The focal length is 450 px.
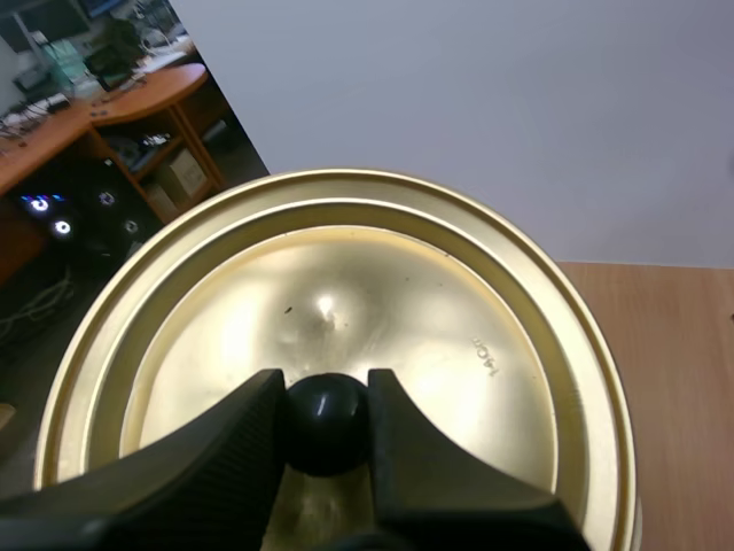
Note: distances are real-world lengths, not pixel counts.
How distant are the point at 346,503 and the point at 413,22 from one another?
0.411 metres

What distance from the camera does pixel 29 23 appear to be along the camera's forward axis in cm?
215.1

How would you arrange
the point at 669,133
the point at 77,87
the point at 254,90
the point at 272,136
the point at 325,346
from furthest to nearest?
the point at 77,87
the point at 272,136
the point at 254,90
the point at 669,133
the point at 325,346

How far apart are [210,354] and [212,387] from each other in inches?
0.43

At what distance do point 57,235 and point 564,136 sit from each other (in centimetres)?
243.2

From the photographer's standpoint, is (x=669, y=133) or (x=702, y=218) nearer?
(x=669, y=133)

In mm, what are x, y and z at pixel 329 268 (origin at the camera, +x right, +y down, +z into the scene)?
(-15, -2, 151)

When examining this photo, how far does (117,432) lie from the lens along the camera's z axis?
138 millimetres

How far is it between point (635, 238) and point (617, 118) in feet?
0.503

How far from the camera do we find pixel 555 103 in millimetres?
418

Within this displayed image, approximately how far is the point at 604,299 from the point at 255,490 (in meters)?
0.500

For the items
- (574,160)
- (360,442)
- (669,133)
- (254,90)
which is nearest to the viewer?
(360,442)

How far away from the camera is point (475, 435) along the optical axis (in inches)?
5.10

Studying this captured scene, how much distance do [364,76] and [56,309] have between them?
242.3 cm

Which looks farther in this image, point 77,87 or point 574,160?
point 77,87

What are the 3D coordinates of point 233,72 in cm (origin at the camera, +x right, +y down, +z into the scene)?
(-16.3, -23.2, 50.9)

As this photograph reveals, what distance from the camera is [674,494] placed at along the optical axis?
0.358 meters

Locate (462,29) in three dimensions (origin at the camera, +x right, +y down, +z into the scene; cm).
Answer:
(7.8, -22.0, 39.6)

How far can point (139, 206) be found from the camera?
6.661ft

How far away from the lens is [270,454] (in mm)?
105

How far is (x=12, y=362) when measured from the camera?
204.4 cm

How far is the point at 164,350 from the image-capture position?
0.148 meters
